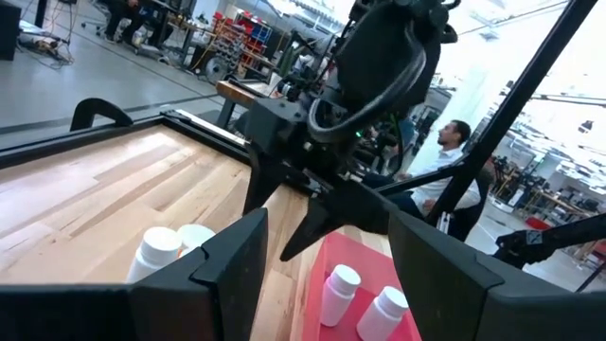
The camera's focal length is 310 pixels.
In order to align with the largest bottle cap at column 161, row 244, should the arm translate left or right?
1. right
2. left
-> 2
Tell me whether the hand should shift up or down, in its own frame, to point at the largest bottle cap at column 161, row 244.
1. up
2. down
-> 2
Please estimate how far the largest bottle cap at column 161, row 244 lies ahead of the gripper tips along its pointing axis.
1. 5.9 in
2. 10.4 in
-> 1
